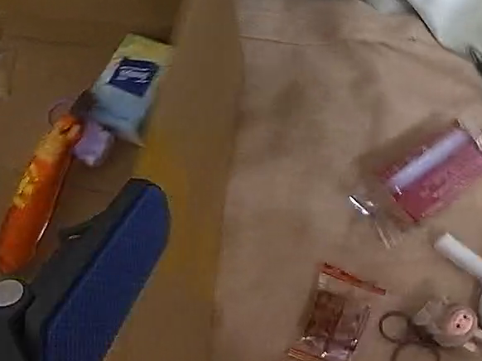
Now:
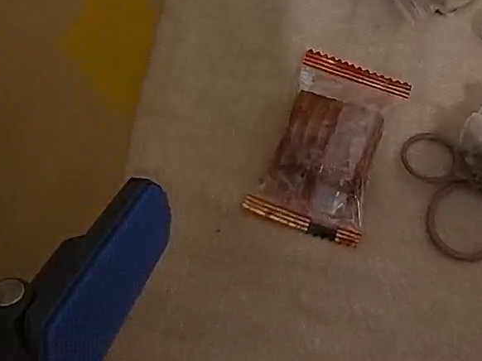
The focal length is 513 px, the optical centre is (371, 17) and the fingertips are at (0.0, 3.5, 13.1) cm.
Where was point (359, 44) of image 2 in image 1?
[354, 254]
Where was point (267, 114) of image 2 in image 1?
[297, 299]
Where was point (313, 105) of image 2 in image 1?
[327, 298]
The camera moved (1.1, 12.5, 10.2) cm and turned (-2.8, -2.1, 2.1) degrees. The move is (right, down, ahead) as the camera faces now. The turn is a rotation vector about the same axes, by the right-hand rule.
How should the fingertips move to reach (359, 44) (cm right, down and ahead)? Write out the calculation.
In image 1: (354, 254)
Lens distortion: too large to triangulate
Estimated depth ≈ 20.9 cm
Right of the camera = (x - centre x) × depth / focal length = (359 - 371) × 20.9 / 513 = -0.5 cm
Down from the camera = (y - centre y) × depth / focal length = (44 - 17) × 20.9 / 513 = 1.1 cm
From the fingertips = (right, down, depth) - fingertips = (-0.5, 1.1, 20.9) - (0.0, 3.5, 13.1) = (-0.5, -2.4, 7.8) cm
Would the fingertips close on that exact spot? no
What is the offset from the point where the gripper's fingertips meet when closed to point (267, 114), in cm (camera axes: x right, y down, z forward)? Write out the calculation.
In image 1: (297, 299)
Lens distortion: too large to triangulate
Estimated depth ≈ 19.0 cm
Right of the camera ≈ -4.0 cm
Down from the camera ≈ 3.7 cm
From the fingertips = (right, down, depth) - fingertips = (-4.0, 3.7, 19.0) - (0.0, 3.5, 13.1) = (-4.0, 0.2, 5.9) cm
Would the fingertips close on that exact spot? no
